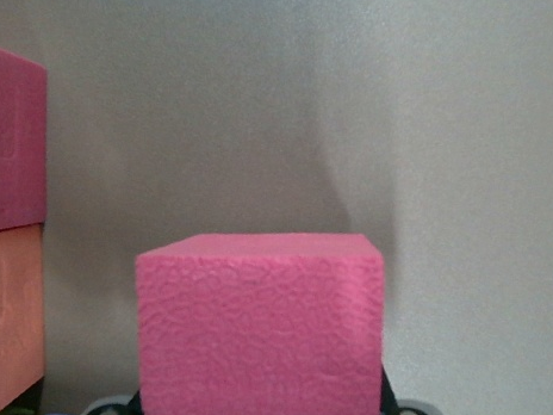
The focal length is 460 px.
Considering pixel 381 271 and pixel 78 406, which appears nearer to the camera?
pixel 381 271

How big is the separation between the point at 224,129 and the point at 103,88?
0.049m

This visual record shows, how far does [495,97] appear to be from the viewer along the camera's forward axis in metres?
0.175

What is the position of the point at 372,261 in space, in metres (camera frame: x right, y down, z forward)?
(0.021, 0.012, 0.100)

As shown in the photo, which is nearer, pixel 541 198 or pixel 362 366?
pixel 362 366

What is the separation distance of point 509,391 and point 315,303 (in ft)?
0.429

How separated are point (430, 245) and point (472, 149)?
0.041 meters

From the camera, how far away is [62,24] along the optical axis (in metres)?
0.181

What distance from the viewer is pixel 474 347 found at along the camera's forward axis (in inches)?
7.14

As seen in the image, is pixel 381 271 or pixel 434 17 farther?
pixel 434 17

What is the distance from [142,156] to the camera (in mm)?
182

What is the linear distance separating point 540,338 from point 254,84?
0.153 m

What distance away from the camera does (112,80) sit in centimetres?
18.1

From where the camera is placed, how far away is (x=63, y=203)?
0.185 metres

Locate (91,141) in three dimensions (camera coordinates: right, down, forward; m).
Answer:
(-0.072, -0.026, 0.183)

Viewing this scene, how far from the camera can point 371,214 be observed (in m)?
0.179

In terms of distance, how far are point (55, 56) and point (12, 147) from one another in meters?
0.042

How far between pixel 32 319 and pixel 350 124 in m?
0.143

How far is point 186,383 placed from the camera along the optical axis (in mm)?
105

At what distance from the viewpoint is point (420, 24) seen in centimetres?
17.5

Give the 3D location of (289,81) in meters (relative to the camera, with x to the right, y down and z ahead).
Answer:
(0.005, -0.048, 0.178)
